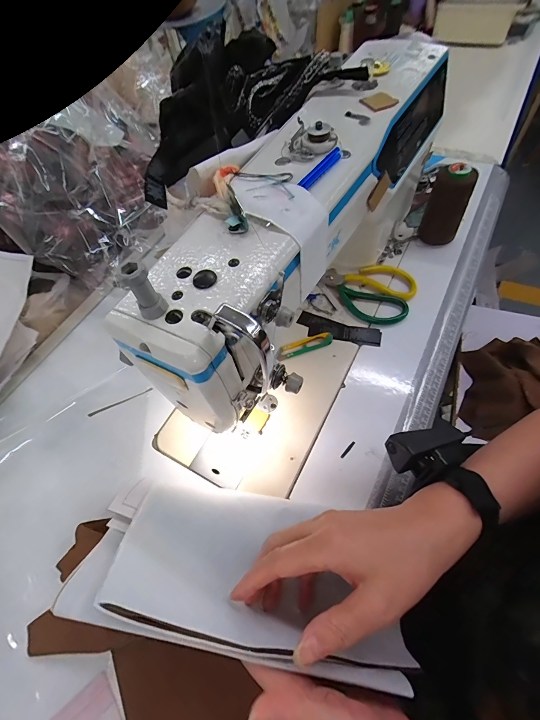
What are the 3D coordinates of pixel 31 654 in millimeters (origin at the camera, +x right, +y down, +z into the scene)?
(-223, 274, 305)

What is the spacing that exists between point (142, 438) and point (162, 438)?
0.107 ft

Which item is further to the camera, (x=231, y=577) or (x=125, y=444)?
(x=125, y=444)

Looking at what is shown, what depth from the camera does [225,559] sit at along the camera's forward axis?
28.8cm

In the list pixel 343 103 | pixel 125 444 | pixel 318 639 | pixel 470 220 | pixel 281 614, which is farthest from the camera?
pixel 470 220

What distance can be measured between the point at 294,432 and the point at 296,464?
0.037m

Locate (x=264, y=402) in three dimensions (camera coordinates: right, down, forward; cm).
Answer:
(-0.7, 5.4, 41.7)

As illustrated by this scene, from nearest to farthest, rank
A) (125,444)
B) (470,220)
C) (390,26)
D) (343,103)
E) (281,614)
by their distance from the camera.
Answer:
(281,614) < (343,103) < (125,444) < (470,220) < (390,26)

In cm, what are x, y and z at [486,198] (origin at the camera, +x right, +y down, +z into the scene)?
(37.8, -28.2, 57.2)

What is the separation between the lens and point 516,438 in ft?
1.061

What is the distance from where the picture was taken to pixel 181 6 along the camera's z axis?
404mm

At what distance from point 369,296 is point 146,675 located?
0.486 meters

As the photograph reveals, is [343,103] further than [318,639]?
Yes

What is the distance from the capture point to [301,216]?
0.813 feet

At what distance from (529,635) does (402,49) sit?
1.858ft

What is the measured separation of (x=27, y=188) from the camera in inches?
19.44

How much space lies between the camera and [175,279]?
0.229m

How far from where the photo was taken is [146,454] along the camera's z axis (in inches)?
15.87

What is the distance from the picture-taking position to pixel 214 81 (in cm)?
35.9

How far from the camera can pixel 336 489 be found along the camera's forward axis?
353 millimetres

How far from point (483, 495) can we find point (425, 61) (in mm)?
450

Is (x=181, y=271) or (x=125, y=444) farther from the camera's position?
(x=125, y=444)

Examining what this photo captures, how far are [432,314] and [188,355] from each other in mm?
390
